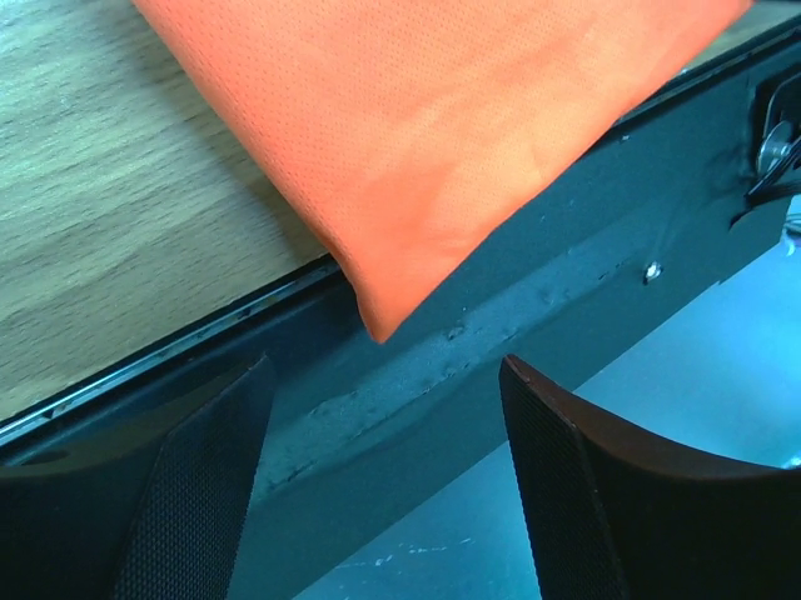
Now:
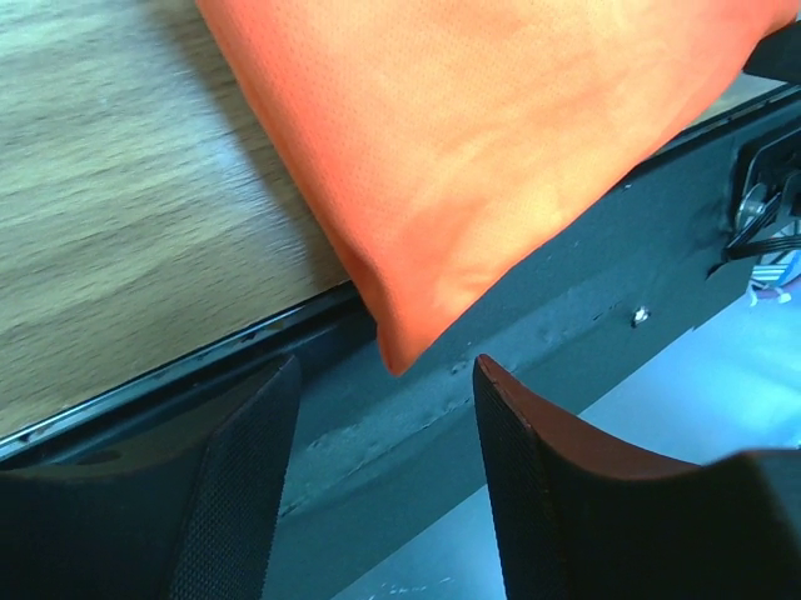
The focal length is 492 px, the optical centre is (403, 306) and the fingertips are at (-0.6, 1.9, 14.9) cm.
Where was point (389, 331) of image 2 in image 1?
[365, 300]
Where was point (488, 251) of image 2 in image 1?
[463, 216]
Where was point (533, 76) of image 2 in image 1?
[488, 33]
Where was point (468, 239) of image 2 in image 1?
[439, 205]
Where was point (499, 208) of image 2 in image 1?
[470, 171]
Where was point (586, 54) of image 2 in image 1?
[543, 4]
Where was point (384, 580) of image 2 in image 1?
[401, 540]
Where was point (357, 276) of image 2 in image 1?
[331, 249]
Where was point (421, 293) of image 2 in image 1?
[392, 261]
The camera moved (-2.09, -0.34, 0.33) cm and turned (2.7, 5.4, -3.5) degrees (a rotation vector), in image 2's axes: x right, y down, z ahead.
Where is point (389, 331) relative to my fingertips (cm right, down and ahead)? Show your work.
Same point in image 1: (365, 300)
Lens distortion: small
With the camera's turn undone = (365, 300) rotated by (-2.7, -5.4, 3.5) degrees = (318, 319)
Disparity in x = 318 − 389 = -71 px
Pixels from centre = 318 − 403 = -85 px
Depth = (focal length × move right − pixels from centre × move ahead) / disparity = (492 × (-2.09) − (-85) × 0.33) / (-71) = (-1028.28 − (-28.05)) / (-71) = -1000.23 / (-71) = 14.1 cm
Right of the camera = (x − centre x) × depth / focal length = (389 − 403) × 14.1 / 492 = -0.4 cm
Down from the camera = (y − centre y) × depth / focal length = (331 − 306) × 14.1 / 492 = 0.7 cm
Offset = (right, down, depth) − fingertips = (-0.4, 0.7, 14.1) − (-0.6, 1.9, 14.9) = (0.2, -1.2, -0.8) cm
Would the fingertips close on that exact spot? maybe
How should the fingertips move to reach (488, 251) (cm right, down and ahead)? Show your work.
Same point in image 1: (463, 216)
Lens distortion: small
With the camera's turn undone = (463, 216) rotated by (-2.7, -5.4, 3.5) degrees = (421, 243)
Disparity in x = 421 − 488 = -67 px
Pixels from centre = 421 − 403 = 18 px
Depth = (focal length × move right − pixels from centre × move ahead) / disparity = (492 × (-2.09) − 18 × 0.33) / (-67) = (-1028.28 − 5.94) / (-67) = -1034.22 / (-67) = 15.4 cm
Right of the camera = (x − centre x) × depth / focal length = (488 − 403) × 15.4 / 492 = 2.7 cm
Down from the camera = (y − centre y) × depth / focal length = (251 − 306) × 15.4 / 492 = -1.7 cm
Offset = (right, down, depth) − fingertips = (2.7, -1.7, 15.4) − (-0.6, 1.9, 14.9) = (3.3, -3.6, 0.5) cm
Would the fingertips close on that exact spot? no
